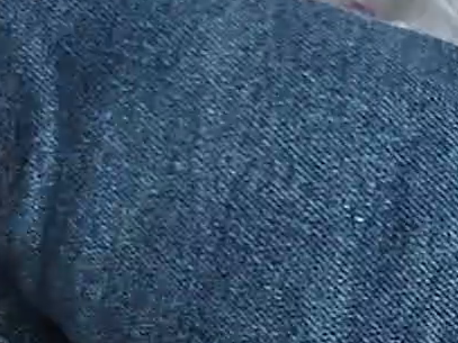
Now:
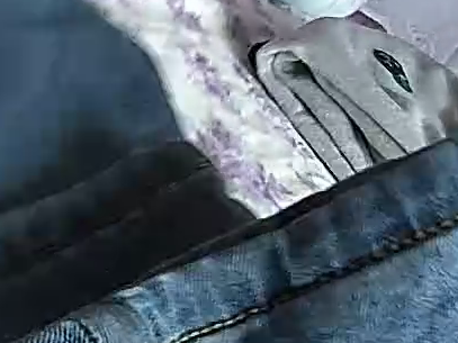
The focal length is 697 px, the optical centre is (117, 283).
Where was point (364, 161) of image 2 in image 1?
out of view
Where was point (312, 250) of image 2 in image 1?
moved
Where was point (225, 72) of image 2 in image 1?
hidden
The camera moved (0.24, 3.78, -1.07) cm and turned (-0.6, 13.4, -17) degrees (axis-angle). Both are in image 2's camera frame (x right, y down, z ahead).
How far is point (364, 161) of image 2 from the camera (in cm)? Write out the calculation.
Match in image 1: out of view, so can't triangulate
Depth ~ 47.3 cm
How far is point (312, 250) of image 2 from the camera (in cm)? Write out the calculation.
Match in image 1: it moved, so can't triangulate
Depth ~ 13.0 cm
